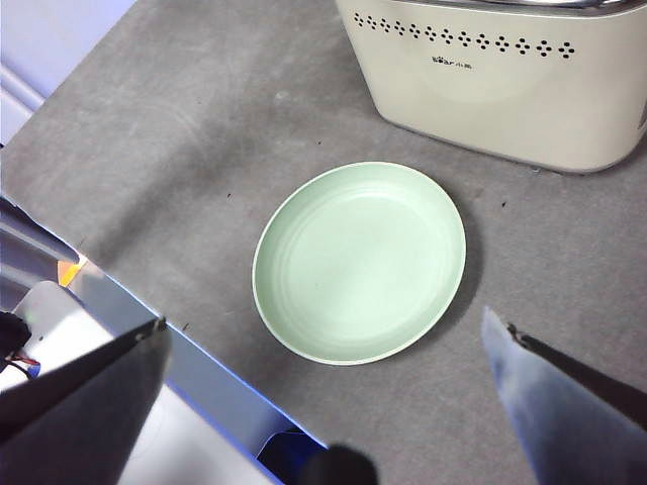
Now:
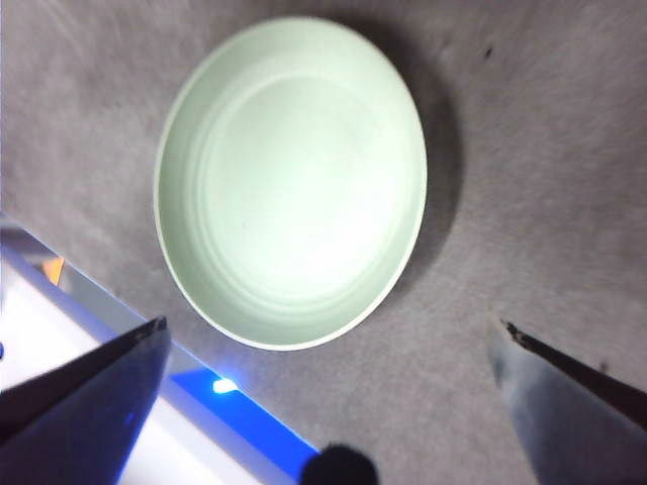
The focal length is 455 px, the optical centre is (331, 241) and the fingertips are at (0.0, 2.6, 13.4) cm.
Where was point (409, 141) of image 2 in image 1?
[453, 240]
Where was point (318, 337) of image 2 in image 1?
[362, 359]
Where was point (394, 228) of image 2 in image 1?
[434, 293]
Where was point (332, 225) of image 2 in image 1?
[386, 289]
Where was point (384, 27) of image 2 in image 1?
[440, 180]
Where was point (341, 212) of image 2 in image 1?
[395, 281]
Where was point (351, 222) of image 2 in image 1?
[402, 289]
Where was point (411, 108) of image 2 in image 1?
[457, 221]
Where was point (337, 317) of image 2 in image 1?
[379, 348]
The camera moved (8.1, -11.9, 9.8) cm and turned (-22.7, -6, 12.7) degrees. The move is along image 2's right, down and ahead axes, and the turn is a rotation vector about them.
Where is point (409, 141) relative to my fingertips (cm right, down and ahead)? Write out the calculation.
Same point in image 1: (453, 240)
Lens distortion: small
Corrected for the turn = (453, 240) rotated by (22.7, 6, -12.7) degrees = (496, 9)
Disparity in y = 9 - 141 = -132 px
Pixels from centre = 9 - 241 = -232 px
Depth = (focal length * move down - pixels from centre * move ahead) / disparity = (455 * (-11.9) - (-232) * 9.8) / (-132) = (-5414.5 - (-2273.6)) / (-132) = -3140.9 / (-132) = 23.8 cm
Right of the camera = (x - centre x) * depth / focal length = (409 - 331) * 23.8 / 455 = 4.1 cm
Down from the camera = (y - centre y) * depth / focal length = (141 - 241) * 23.8 / 455 = -5.2 cm
From the fingertips = (right, down, depth) - fingertips = (4.1, -5.2, 23.8) - (0.0, 2.6, 13.4) = (4.1, -7.8, 10.4) cm
Is that point where the fingertips would close? no
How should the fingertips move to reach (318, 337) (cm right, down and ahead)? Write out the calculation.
Same point in image 1: (362, 359)
Lens distortion: small
Corrected for the turn = (362, 359) rotated by (22.7, 6, -12.7) degrees = (415, 162)
Disparity in y = 162 - 337 = -175 px
Pixels from centre = 162 - 241 = -79 px
Depth = (focal length * move down - pixels from centre * move ahead) / disparity = (455 * (-11.9) - (-79) * 9.8) / (-175) = (-5414.5 - (-774.2)) / (-175) = -4640.3 / (-175) = 26.5 cm
Right of the camera = (x - centre x) * depth / focal length = (318 - 331) * 26.5 / 455 = -0.8 cm
Down from the camera = (y - centre y) * depth / focal length = (337 - 241) * 26.5 / 455 = 5.6 cm
From the fingertips = (right, down, depth) - fingertips = (-0.8, 5.6, 26.5) - (0.0, 2.6, 13.4) = (-0.8, 3.0, 13.1) cm
Is that point where the fingertips would close? no
